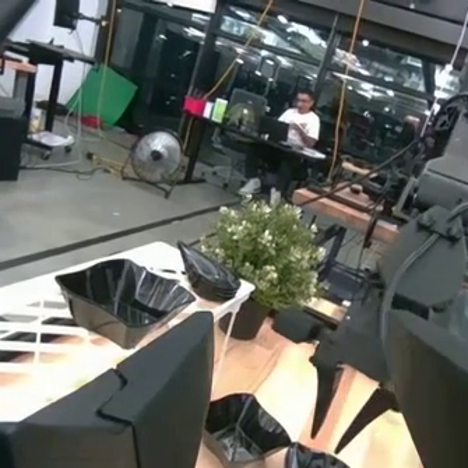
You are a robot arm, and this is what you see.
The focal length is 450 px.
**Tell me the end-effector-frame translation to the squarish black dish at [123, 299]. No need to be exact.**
left: 13 centimeters, then down: 11 centimeters, then forward: 25 centimeters

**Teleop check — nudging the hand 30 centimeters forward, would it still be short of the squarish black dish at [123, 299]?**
no

